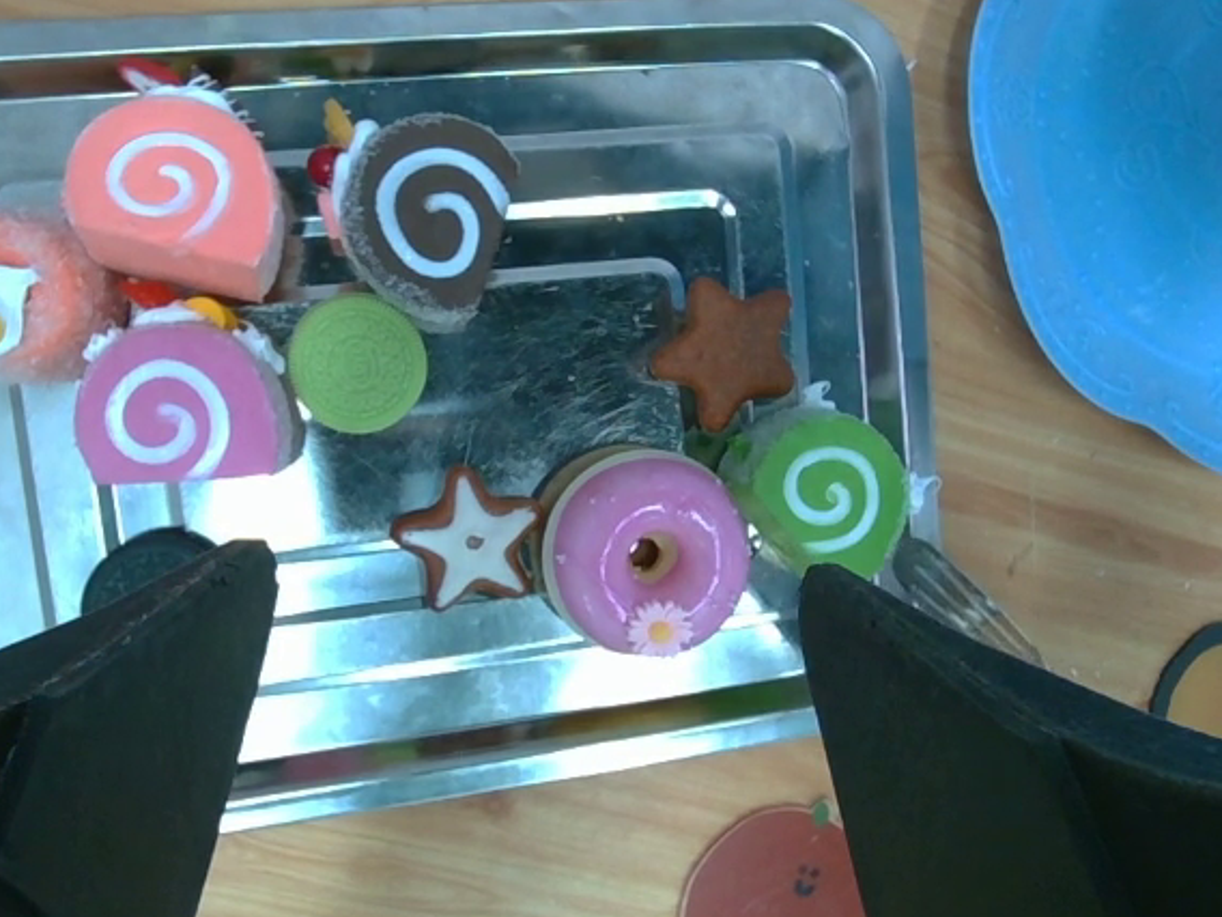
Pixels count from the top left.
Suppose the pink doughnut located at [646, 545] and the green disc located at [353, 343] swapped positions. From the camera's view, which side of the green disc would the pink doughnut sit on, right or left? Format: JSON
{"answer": "left"}
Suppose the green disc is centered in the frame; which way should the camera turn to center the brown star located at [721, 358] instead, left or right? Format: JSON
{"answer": "right"}
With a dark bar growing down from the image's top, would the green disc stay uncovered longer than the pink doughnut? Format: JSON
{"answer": "no"}
